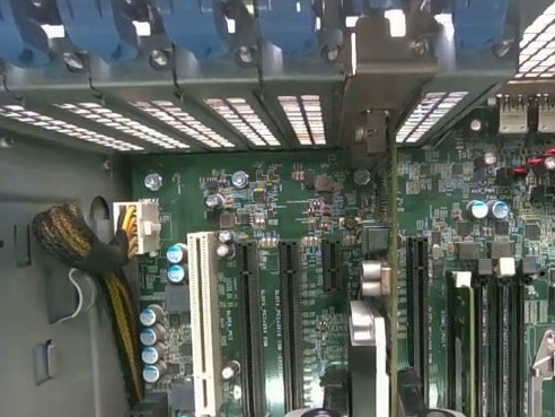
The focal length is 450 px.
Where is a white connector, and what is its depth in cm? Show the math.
Position in the image: (202, 243)
Opposite edges: (201, 233), (209, 415)
Size in the image = √((209 − 201)² + (415 − 233)²) = 182 px
True size ≈ 8.5 cm
Depth = focal length × true size ÷ size in the image = 450 × 8.5 ÷ 182 = 21.0 cm
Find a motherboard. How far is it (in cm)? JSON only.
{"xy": [545, 294], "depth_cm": 22.0}
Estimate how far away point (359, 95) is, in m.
0.122
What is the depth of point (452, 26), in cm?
10.4
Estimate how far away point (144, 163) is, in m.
0.214
